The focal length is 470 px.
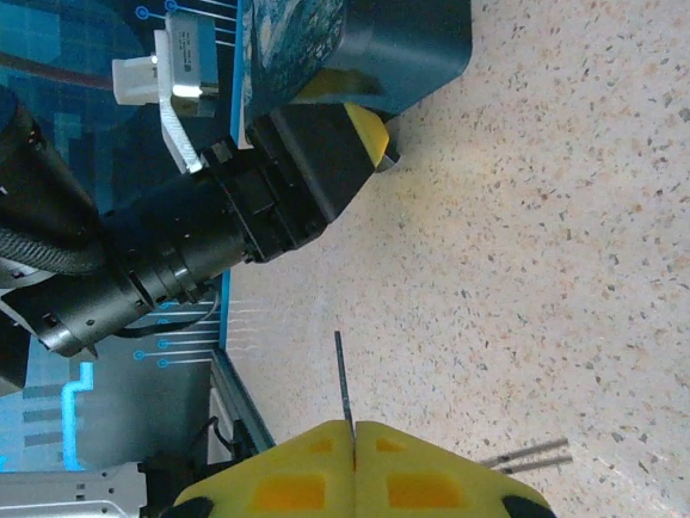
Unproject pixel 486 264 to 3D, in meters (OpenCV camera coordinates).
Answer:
(0.070, 0.003, 0.229)

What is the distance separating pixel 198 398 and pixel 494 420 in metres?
0.75

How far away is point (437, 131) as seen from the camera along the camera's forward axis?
26.6cm

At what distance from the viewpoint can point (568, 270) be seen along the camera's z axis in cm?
18.7

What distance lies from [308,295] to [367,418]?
0.461 feet

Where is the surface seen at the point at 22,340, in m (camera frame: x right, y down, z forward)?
(-0.157, 0.040, 0.225)

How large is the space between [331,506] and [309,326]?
0.38m

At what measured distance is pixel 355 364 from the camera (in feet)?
1.15

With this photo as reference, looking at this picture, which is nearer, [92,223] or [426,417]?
[92,223]

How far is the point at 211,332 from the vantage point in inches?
33.32

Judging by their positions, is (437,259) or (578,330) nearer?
(578,330)

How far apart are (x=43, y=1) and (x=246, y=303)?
49.4cm

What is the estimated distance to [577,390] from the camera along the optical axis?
0.18 m

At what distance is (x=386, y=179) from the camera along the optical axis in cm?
31.6

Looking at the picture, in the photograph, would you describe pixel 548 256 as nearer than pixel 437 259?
Yes

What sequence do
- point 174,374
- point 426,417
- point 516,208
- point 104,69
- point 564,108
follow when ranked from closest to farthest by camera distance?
point 564,108 → point 516,208 → point 426,417 → point 104,69 → point 174,374

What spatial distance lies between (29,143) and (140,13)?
0.64 m

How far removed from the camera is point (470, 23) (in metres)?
0.23

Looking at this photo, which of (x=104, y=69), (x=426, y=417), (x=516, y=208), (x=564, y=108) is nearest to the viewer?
(x=564, y=108)

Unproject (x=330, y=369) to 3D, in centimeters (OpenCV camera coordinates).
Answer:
(-1.2, 9.3, 39.1)

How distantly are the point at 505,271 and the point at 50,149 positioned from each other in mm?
198

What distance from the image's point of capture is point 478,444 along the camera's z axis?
0.23 metres

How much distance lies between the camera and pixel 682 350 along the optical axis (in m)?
0.15
